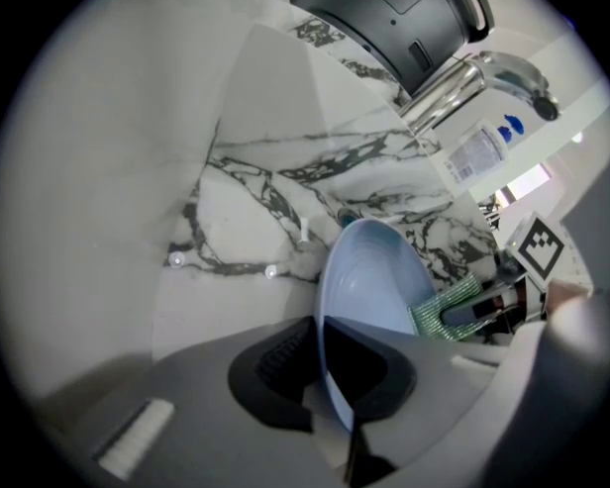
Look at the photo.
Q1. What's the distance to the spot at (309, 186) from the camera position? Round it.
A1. ~19 centimetres

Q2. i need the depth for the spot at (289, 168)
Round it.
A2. ~16 centimetres

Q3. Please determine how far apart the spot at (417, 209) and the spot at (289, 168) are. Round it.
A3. ~24 centimetres

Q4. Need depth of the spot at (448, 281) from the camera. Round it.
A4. ~21 centimetres

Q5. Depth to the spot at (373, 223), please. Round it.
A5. ~16 centimetres

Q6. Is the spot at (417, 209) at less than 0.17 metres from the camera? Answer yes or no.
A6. No

